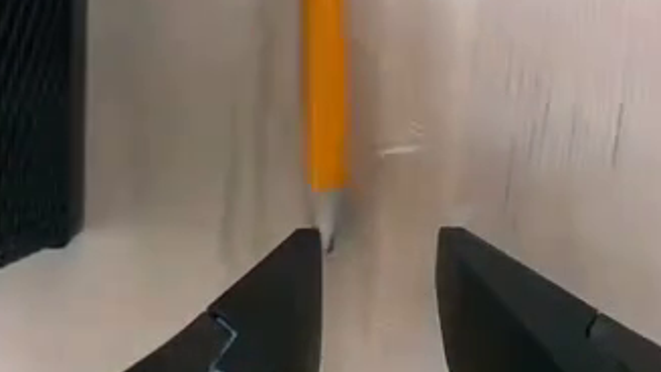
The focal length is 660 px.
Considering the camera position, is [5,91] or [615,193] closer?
[5,91]

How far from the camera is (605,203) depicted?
122mm

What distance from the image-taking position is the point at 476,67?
120 millimetres

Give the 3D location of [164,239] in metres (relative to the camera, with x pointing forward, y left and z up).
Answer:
(0.129, 0.032, -0.010)

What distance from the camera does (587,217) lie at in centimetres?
12.2

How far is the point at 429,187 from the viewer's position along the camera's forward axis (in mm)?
124

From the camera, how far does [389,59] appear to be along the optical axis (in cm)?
12.1

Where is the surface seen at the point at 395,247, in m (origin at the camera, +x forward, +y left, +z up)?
(0.126, -0.012, -0.012)

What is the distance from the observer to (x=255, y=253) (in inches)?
5.04

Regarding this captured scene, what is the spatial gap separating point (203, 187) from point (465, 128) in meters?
0.051

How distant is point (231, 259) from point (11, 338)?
49 millimetres

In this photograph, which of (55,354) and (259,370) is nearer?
(259,370)

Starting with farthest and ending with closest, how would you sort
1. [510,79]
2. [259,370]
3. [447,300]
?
[510,79], [447,300], [259,370]

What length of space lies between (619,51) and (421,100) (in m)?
0.037

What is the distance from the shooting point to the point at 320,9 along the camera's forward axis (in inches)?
4.57

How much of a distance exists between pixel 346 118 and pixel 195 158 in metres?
0.030

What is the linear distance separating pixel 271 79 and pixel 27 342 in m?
0.073

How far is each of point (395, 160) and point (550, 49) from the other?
3.5cm

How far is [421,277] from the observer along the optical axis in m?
0.126

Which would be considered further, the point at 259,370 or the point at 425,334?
the point at 425,334

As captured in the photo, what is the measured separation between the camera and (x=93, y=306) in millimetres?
132

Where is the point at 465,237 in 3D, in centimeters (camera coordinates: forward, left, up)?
(10.1, -2.1, -0.8)

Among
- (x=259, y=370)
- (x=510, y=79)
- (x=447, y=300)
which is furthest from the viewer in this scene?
(x=510, y=79)
